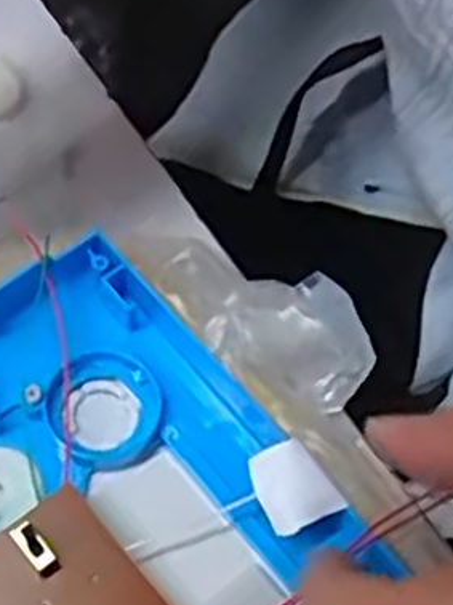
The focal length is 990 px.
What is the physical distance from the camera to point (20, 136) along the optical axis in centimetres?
34.0

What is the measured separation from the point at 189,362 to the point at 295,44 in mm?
218

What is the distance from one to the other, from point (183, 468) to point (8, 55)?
0.174m

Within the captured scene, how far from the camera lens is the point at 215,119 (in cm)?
45.2

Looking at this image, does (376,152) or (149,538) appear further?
(376,152)

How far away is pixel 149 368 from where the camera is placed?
0.266 m

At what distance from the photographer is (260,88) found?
0.445 m

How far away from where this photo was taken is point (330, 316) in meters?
0.272

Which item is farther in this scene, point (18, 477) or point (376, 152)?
point (376, 152)

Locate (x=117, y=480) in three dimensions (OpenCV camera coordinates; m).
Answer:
(-0.029, 0.047, 0.256)

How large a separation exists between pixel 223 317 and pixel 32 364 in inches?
2.07

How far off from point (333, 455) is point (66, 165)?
0.468 ft

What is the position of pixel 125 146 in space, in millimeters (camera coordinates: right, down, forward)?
(-35, -53, 344)

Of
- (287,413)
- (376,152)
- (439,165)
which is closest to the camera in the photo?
(287,413)

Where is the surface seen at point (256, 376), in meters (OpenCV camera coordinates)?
(0.008, 0.020, 0.266)

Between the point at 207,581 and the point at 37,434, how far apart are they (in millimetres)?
57

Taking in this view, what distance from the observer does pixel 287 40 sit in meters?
0.446

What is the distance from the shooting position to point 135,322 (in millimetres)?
268

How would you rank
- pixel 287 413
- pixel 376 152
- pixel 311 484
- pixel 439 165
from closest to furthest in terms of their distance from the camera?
pixel 311 484 → pixel 287 413 → pixel 439 165 → pixel 376 152

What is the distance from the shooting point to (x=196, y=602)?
24.3 cm

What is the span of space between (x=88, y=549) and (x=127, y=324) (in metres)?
0.064

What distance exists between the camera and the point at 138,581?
23.2 cm
